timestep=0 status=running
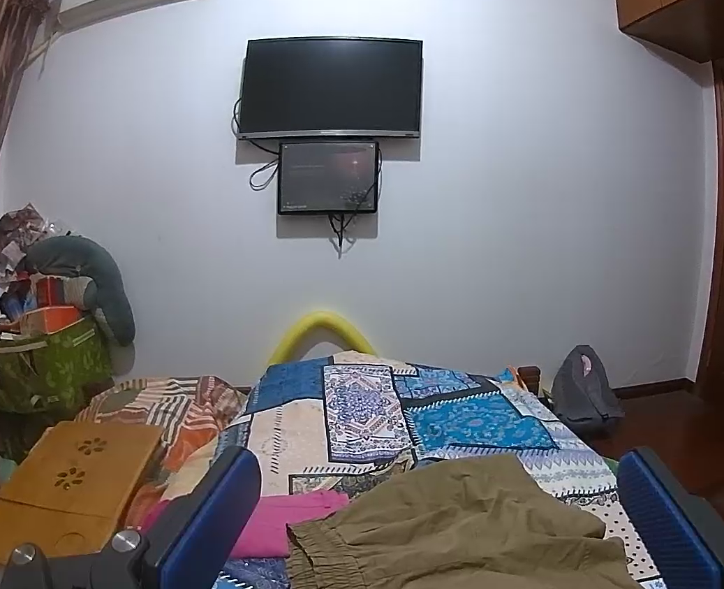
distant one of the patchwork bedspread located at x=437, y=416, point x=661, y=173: point x=661, y=173
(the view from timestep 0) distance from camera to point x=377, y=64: 1.58 metres
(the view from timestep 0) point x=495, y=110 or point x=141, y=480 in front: point x=141, y=480
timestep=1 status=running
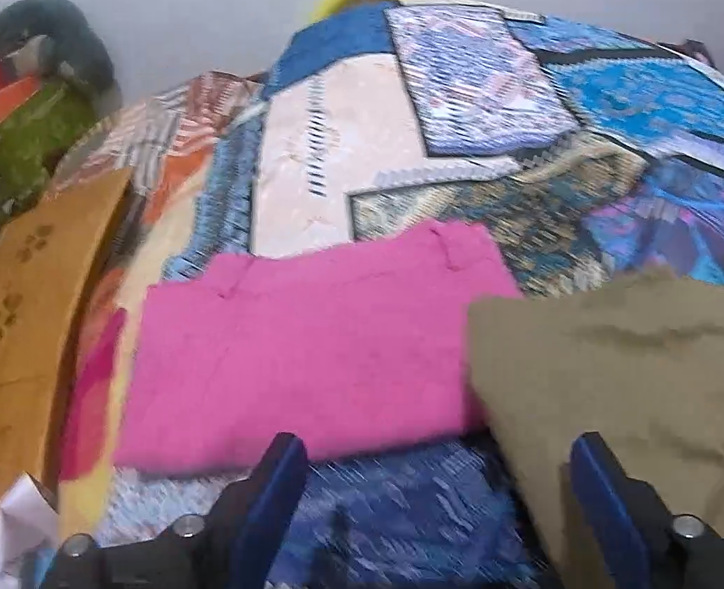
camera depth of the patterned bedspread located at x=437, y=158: 0.38 metres
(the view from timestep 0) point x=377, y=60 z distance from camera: 1.57 metres
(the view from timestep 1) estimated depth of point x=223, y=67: 1.25 metres
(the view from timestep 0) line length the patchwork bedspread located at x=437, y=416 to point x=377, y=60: 1.41 metres
